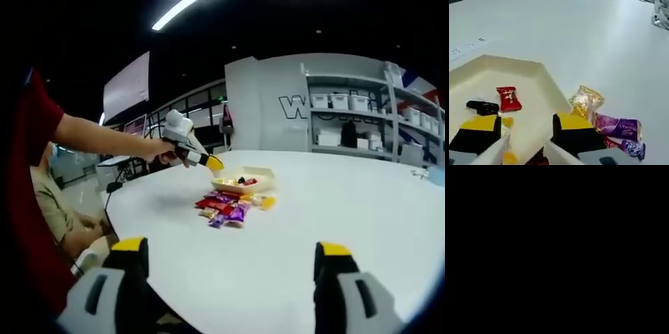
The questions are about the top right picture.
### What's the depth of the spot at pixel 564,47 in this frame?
~15.2 inches

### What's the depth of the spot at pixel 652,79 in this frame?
~12.7 inches

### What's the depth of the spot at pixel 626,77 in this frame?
~12.6 inches

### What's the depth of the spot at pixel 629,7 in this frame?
~34.9 inches

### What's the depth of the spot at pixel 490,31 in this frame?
~16.1 inches

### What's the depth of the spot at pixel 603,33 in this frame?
~18.8 inches

